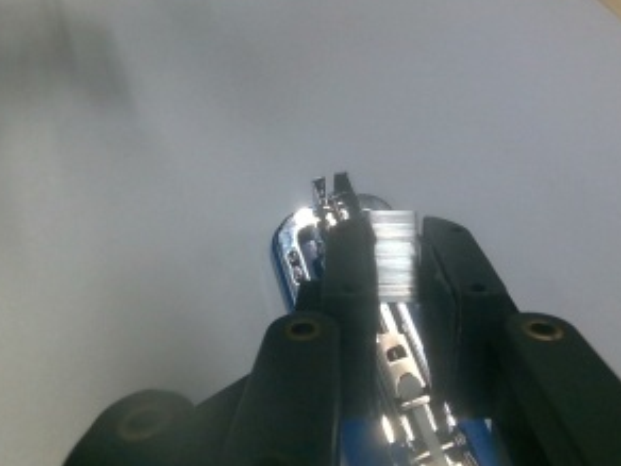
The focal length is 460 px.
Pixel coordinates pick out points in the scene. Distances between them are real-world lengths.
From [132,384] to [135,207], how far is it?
8.4 cm

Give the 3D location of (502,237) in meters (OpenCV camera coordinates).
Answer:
(0.089, 0.002, 0.207)

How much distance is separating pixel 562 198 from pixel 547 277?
0.05 metres

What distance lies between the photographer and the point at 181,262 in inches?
8.31

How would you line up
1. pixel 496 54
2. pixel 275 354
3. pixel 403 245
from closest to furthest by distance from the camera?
pixel 275 354
pixel 403 245
pixel 496 54

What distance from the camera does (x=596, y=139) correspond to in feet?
0.77

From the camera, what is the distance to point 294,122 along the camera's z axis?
9.92 inches

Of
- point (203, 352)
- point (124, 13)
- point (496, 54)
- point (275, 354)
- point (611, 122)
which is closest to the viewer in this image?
point (275, 354)

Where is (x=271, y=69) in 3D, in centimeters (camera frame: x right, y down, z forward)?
(-2.3, -9.7, 27.5)

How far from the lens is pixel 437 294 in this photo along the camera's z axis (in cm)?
8.4

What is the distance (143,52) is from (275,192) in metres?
0.14

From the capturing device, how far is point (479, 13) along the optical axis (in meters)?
0.29

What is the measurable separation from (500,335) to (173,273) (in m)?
0.17

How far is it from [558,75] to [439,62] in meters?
0.07

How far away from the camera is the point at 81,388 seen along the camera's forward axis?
185 millimetres

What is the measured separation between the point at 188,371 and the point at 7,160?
15.4 centimetres

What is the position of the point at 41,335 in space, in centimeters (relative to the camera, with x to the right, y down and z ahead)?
(-10.8, 4.1, 19.8)

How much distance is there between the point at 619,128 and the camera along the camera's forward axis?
237 millimetres

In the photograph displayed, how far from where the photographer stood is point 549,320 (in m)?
0.07

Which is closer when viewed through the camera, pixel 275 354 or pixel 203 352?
pixel 275 354

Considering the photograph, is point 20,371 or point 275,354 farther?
point 20,371

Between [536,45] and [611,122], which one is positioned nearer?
[611,122]

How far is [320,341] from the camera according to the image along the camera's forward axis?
68 millimetres
